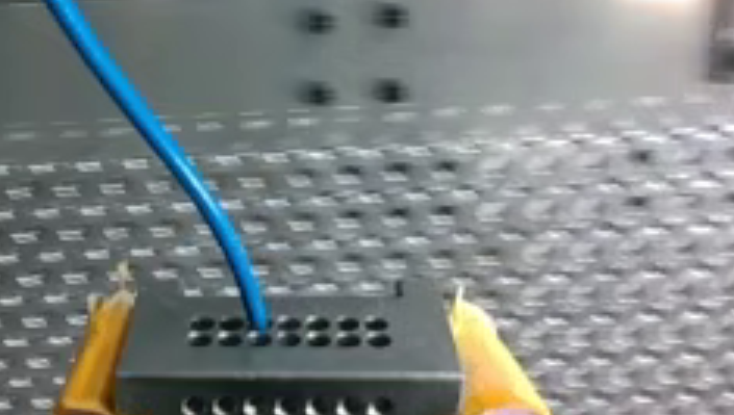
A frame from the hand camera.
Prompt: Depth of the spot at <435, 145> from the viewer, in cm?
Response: 39.8

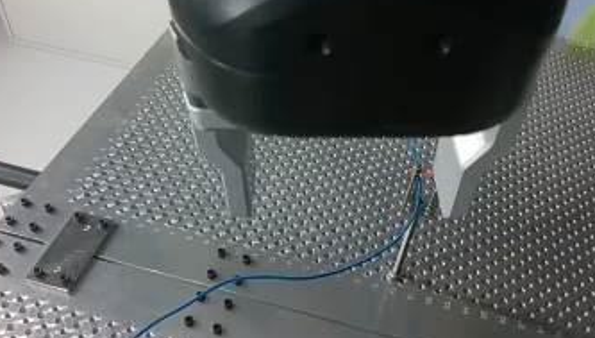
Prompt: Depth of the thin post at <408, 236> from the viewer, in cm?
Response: 62.8

